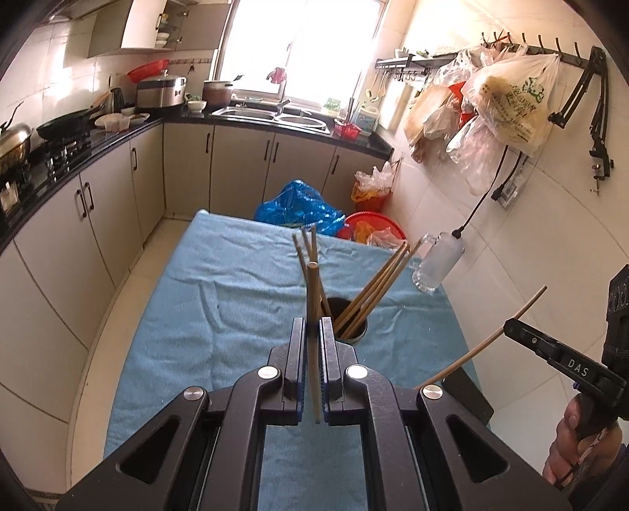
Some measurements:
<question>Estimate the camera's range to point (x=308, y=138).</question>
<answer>around 1273 millimetres</answer>
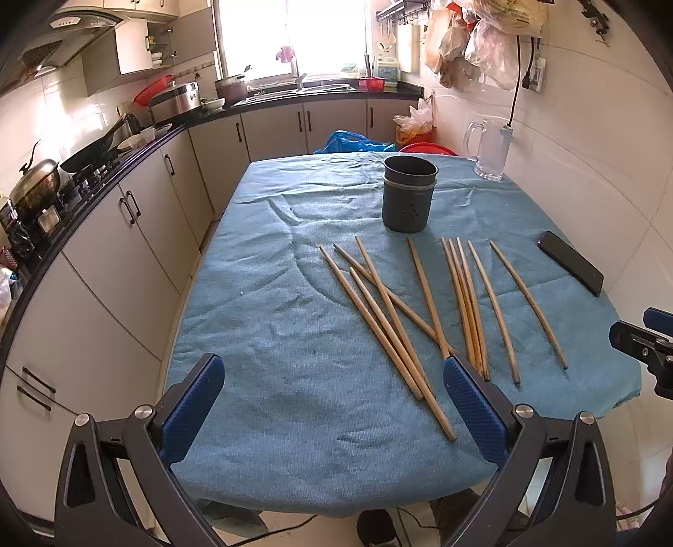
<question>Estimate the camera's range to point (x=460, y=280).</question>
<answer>around 315 millimetres</answer>
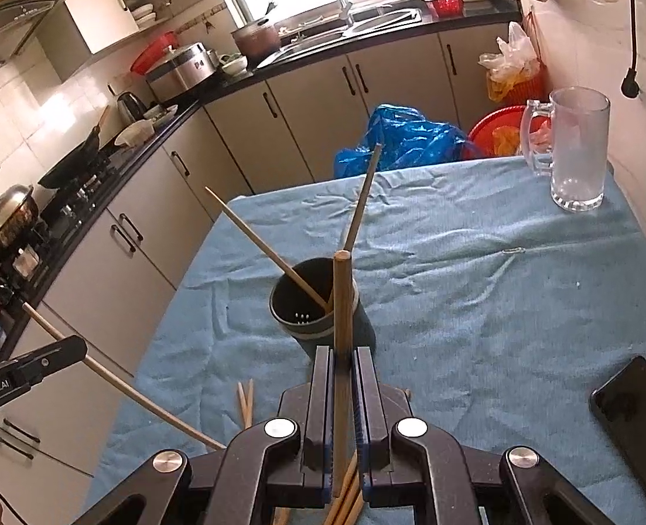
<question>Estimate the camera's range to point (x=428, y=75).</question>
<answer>around 1234 millimetres</answer>
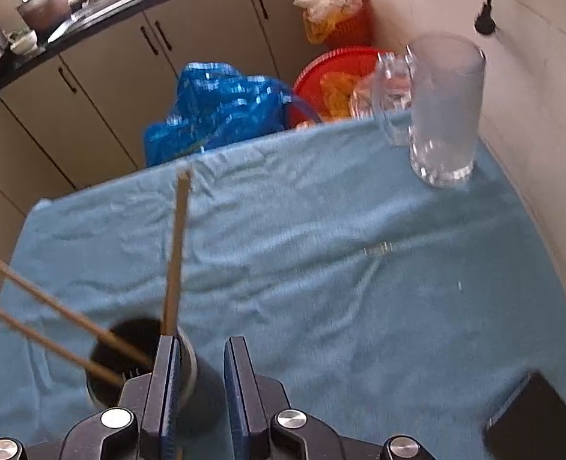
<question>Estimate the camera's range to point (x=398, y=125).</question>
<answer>around 412 millimetres</answer>
